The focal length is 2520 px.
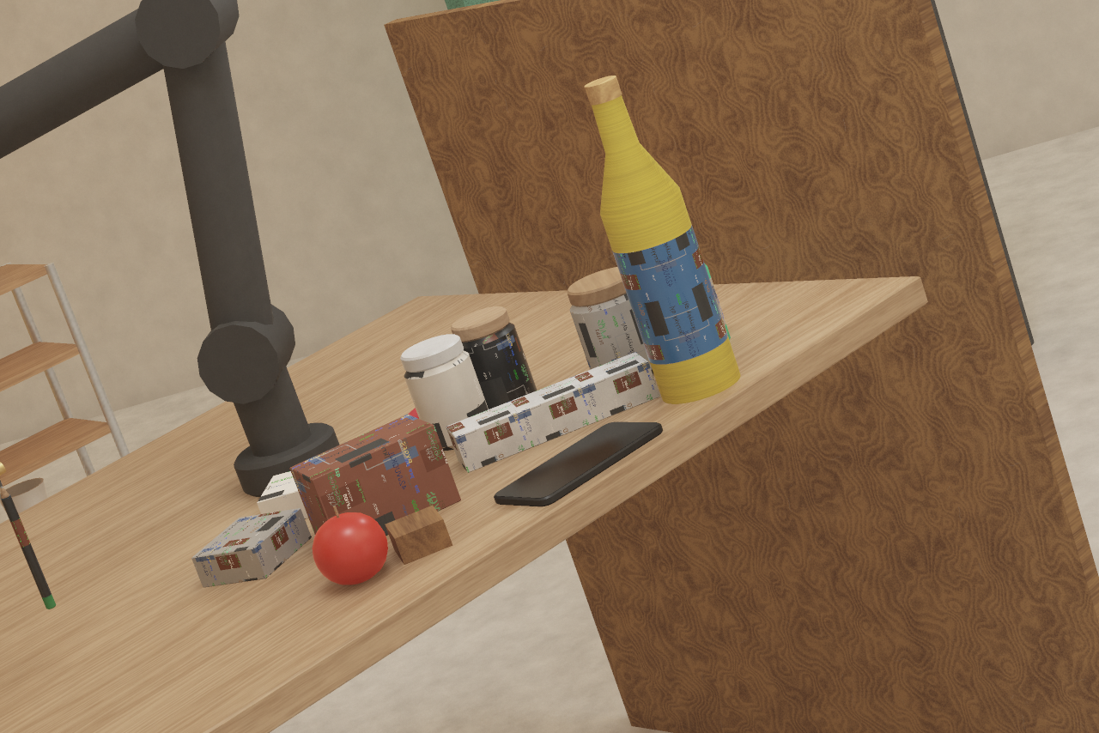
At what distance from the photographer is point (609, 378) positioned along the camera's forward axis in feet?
7.644

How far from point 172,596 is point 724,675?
40.28 inches

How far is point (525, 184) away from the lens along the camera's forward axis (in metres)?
2.973

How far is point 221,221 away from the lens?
2.393 metres

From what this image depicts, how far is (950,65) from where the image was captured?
13.344 feet

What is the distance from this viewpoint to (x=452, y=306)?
9.668 feet

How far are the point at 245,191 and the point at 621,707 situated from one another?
120.4cm

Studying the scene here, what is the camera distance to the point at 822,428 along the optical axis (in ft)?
9.123

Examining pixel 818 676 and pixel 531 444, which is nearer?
pixel 531 444

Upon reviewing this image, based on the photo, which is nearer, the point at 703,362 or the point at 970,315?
the point at 703,362

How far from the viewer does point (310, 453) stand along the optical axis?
244.8cm

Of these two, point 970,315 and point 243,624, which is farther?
point 970,315

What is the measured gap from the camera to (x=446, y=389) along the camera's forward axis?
7.807ft

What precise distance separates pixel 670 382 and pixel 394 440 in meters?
0.266

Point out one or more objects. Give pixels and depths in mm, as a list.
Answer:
- box (553, 411): 2324 mm
- block (418, 535): 2131 mm

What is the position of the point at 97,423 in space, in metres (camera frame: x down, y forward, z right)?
(0.091, 4.006, -0.719)

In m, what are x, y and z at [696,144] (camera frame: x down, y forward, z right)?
(-0.241, 2.731, 0.160)

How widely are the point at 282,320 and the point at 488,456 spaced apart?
11.45 inches
